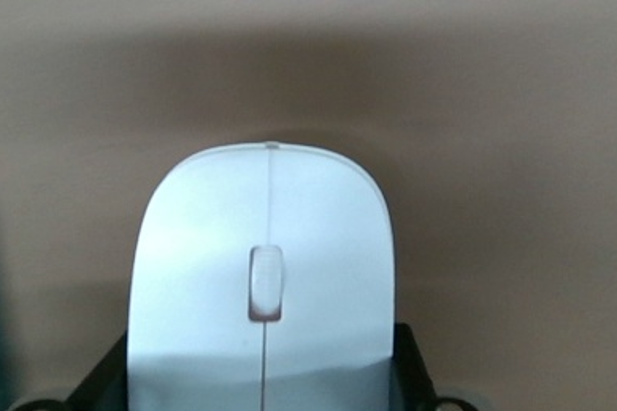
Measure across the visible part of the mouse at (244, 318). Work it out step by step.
Actual size ≈ 5.6 cm
Opposite edges: (129, 318), (392, 318)
Apparent size = 392 - 129 = 263 px
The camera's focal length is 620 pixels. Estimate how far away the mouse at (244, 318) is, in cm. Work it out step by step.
Depth = focal length · actual size / apparent size = 620 · 5.6 / 263 = 13.2 cm
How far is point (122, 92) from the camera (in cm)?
16.3
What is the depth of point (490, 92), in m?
0.166
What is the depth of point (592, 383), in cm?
19.1
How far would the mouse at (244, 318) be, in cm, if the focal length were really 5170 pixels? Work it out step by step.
Depth = focal length · actual size / apparent size = 5170 · 5.6 / 263 = 110.1 cm
